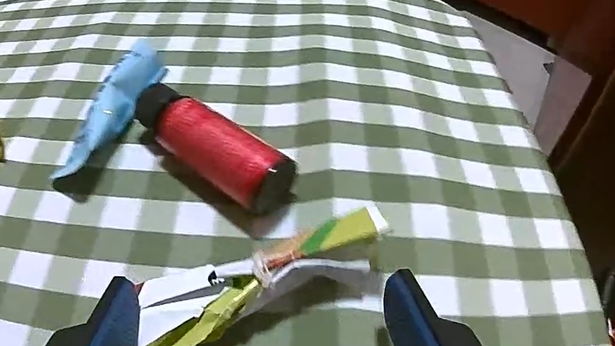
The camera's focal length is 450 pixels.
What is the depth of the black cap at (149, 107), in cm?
18.0
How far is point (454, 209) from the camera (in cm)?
15.9
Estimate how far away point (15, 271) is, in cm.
14.7
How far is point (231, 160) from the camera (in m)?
0.15
